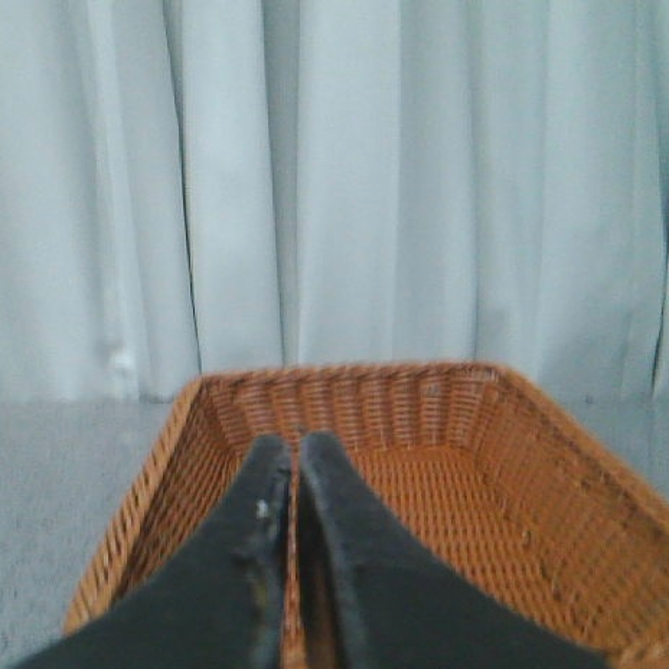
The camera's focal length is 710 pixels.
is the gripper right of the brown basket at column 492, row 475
No.
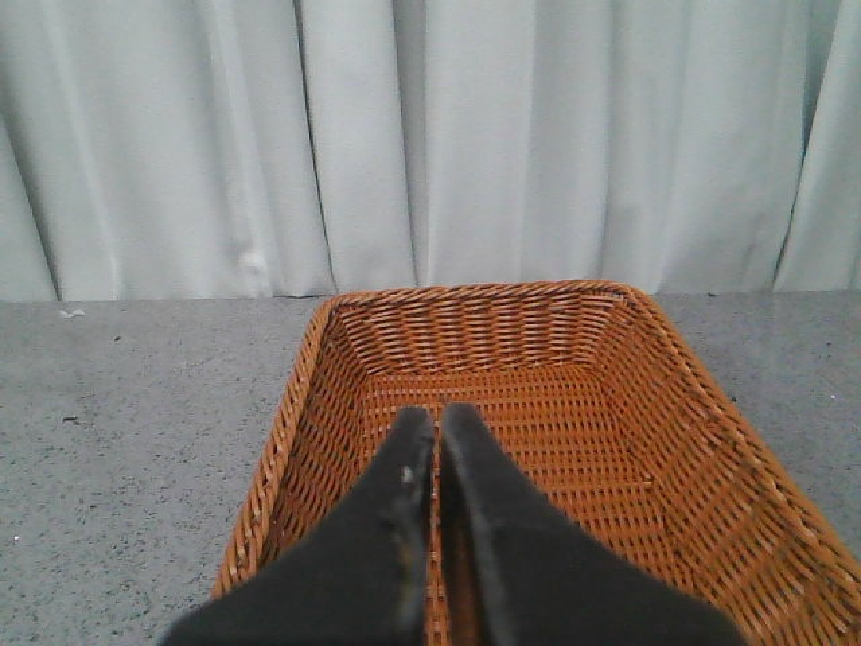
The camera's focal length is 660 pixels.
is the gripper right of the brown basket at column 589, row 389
No.
